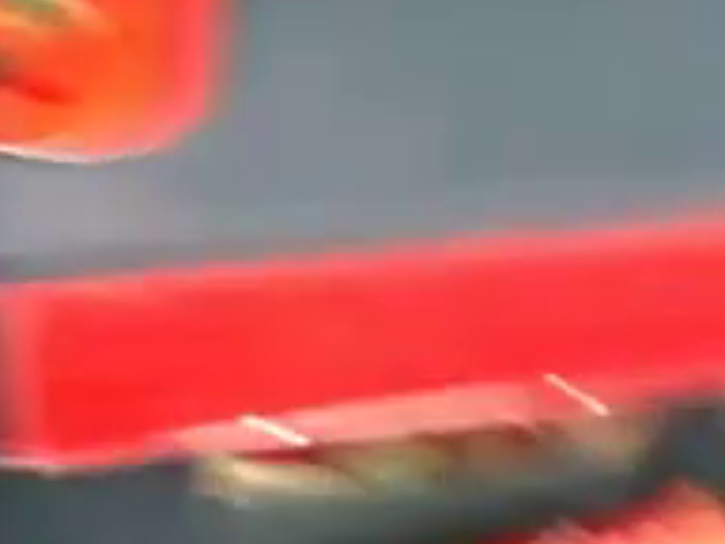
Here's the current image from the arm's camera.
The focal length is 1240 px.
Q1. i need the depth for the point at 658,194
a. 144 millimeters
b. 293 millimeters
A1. b.

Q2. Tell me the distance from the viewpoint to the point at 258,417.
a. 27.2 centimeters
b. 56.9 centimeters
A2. a.

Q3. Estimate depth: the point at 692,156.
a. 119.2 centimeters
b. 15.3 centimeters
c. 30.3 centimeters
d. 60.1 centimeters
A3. c.

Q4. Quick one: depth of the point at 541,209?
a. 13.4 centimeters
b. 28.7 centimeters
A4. b.

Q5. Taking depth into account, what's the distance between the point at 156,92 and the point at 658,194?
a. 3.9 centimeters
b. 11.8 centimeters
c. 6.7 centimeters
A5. b.

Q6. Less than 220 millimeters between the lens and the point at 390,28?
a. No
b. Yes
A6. a.

